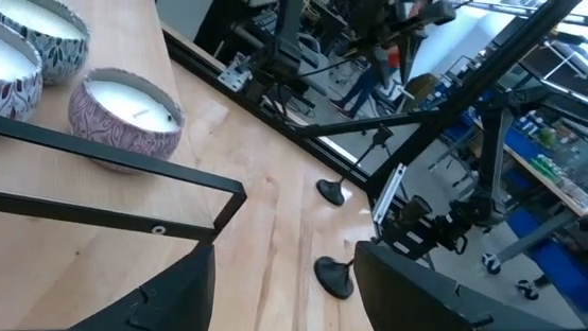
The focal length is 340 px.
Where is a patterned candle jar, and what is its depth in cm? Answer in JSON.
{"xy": [124, 115], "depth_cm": 18.5}
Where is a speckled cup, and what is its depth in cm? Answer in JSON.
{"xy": [98, 126], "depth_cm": 17.1}
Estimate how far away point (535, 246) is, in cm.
401.3
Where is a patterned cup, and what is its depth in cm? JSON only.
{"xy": [4, 96], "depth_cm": 14.7}
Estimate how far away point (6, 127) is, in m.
0.130
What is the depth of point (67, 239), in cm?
31.8
